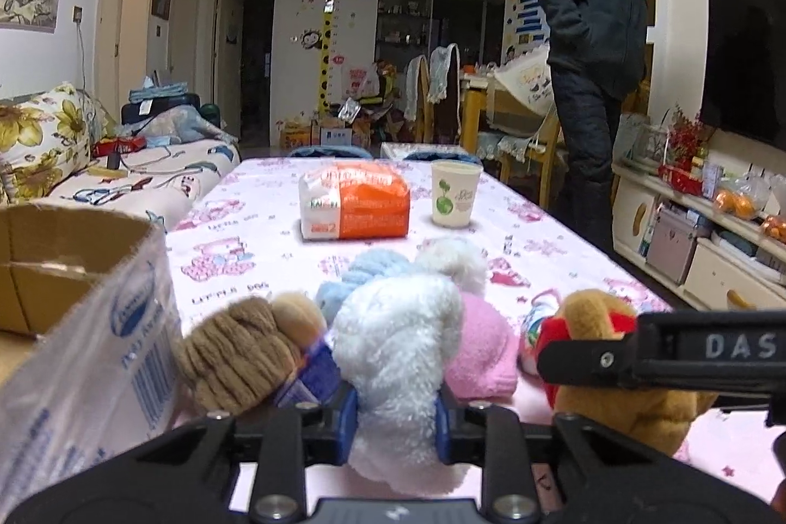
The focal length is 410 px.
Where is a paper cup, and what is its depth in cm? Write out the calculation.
Location: (454, 179)
Endpoints: (432, 193), (476, 193)
Size in pixels = 476 - 432 = 44 px
True size ≈ 5.4 cm
Distance from the camera = focal length * true size / size in pixels = 410 * 5.4 / 44 = 50.3 cm
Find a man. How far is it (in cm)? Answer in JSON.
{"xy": [593, 2], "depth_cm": 90.0}
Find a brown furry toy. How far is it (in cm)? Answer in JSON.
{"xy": [242, 351], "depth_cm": 16.8}
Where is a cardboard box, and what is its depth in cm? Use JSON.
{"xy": [70, 400], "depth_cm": 9.7}
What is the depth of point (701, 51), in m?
1.096
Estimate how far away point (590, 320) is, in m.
0.143
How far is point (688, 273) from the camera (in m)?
1.114
